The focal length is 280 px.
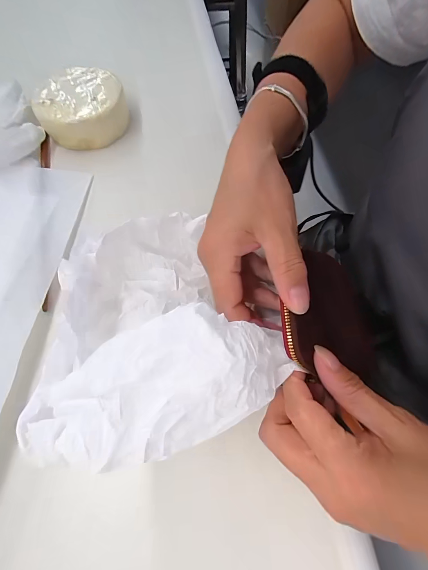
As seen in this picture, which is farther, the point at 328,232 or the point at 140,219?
the point at 328,232

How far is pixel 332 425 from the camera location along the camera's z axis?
149 millimetres

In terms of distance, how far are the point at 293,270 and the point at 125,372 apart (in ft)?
0.365

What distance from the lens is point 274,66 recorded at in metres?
0.238

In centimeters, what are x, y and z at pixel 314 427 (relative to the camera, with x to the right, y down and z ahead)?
(5.4, 7.7, 15.0)

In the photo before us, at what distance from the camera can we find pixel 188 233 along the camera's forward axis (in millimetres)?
239

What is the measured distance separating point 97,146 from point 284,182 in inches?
9.66

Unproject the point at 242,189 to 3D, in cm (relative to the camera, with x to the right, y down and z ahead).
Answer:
(1.8, -6.2, 18.2)

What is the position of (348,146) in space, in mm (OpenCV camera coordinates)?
(206, -211, 428)

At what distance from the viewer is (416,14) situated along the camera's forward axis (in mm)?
187

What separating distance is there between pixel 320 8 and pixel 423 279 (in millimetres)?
255

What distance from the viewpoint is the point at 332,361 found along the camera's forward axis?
174mm

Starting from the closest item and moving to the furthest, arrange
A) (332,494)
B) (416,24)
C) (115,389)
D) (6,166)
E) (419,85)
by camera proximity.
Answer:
(115,389) → (332,494) → (419,85) → (416,24) → (6,166)

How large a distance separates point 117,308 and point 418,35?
0.953 ft

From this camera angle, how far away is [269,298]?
0.714 ft

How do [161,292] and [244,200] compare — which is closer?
[244,200]

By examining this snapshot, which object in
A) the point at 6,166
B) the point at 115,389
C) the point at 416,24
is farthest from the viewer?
the point at 6,166

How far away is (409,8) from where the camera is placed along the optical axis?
18.8 cm

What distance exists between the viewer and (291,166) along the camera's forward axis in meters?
0.271

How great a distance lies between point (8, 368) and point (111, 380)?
15.3 centimetres

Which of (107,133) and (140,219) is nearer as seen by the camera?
(140,219)

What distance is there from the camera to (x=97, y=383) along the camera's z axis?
0.357ft

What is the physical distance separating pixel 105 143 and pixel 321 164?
12.80 inches
